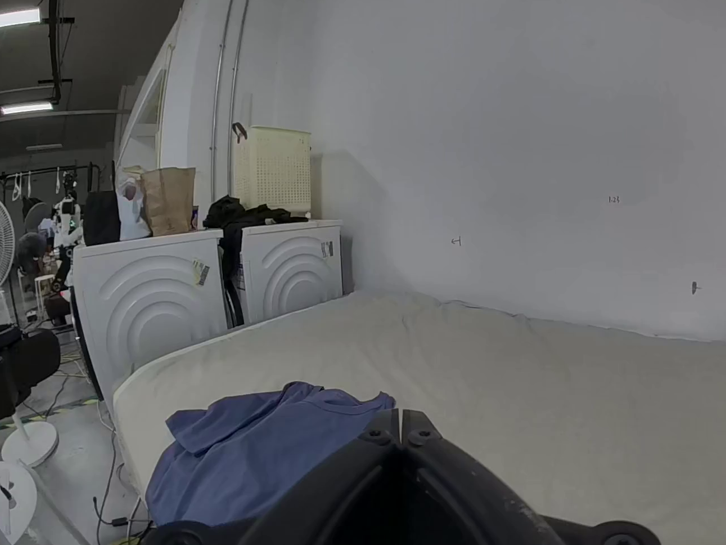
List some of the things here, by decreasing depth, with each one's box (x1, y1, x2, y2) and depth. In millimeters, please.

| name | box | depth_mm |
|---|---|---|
| cream plastic basket | [232, 126, 311, 216] | 1463 |
| white washing machine | [237, 220, 342, 324] | 1347 |
| black cloth | [203, 196, 306, 324] | 1284 |
| brown paper bag | [142, 167, 195, 236] | 908 |
| blue shirt | [146, 382, 395, 526] | 397 |

